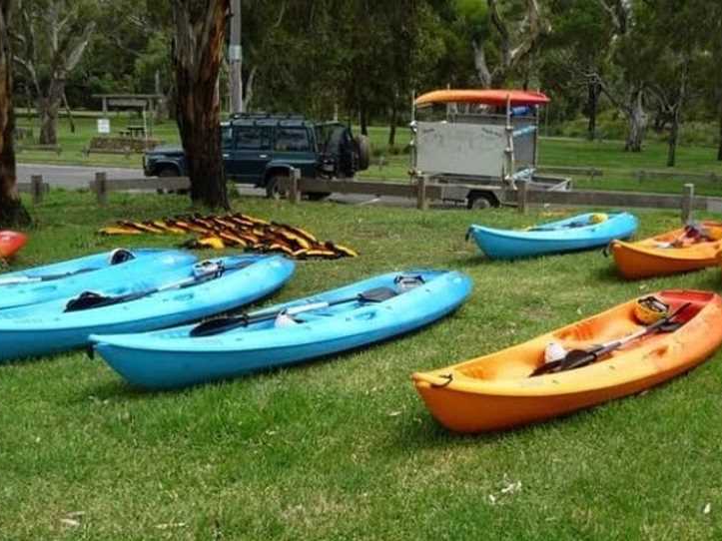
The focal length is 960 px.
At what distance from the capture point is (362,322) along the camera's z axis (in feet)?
23.5

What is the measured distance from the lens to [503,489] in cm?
464

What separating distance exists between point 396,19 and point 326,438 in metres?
20.3

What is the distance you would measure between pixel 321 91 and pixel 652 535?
32010mm

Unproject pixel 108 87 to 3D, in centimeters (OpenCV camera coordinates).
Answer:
(-1963, -1424, 7410)

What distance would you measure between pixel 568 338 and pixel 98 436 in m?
3.28

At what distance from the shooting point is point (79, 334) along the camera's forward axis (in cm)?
722

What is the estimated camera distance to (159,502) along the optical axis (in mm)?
4579

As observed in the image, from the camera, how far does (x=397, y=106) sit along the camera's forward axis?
125ft

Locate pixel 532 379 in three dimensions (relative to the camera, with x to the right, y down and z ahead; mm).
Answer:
(954, 608, 5357)

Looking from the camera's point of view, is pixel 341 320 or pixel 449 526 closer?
pixel 449 526

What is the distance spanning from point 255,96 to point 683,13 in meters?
23.6

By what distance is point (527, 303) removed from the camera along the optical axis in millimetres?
8876

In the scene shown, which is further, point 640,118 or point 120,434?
point 640,118

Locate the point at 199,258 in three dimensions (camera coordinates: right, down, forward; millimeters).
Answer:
(-1880, -145, 11106)

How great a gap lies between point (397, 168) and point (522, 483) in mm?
26827

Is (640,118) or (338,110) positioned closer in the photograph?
(338,110)

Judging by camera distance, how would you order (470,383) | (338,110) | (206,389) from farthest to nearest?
(338,110)
(206,389)
(470,383)

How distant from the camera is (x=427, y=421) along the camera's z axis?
5.58 meters

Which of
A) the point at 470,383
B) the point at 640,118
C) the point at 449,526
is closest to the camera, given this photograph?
the point at 449,526

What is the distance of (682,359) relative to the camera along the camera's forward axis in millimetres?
6169

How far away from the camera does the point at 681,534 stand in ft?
13.7

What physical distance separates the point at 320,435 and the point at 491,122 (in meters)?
14.2
